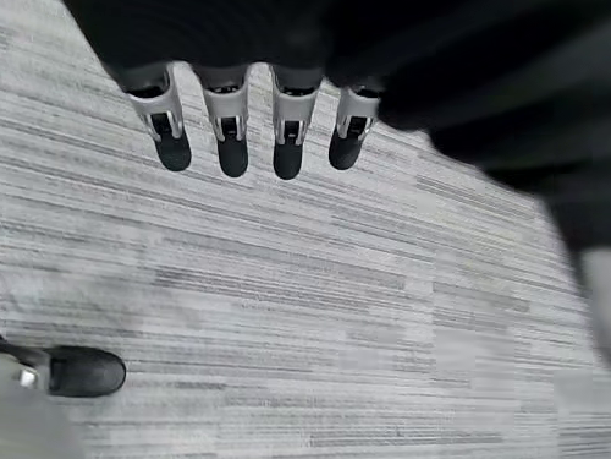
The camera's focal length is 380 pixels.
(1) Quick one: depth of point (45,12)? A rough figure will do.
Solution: It's 60 cm away.
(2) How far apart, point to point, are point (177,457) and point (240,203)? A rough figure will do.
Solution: 44 cm
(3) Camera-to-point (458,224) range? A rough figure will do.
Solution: The depth is 102 cm.
